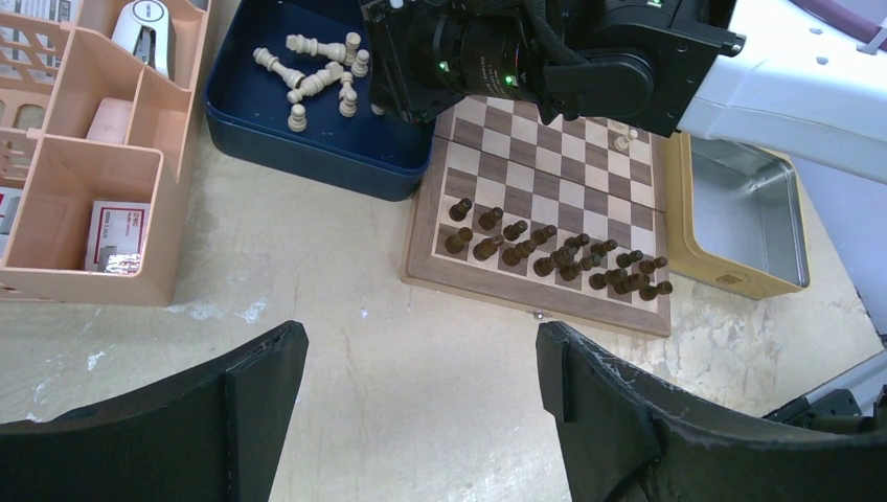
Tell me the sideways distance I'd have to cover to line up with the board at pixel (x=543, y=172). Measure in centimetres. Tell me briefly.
Should be 10.6 cm right.
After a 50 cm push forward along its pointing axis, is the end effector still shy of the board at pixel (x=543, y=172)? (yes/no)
No.
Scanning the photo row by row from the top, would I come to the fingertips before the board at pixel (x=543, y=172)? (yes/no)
No.
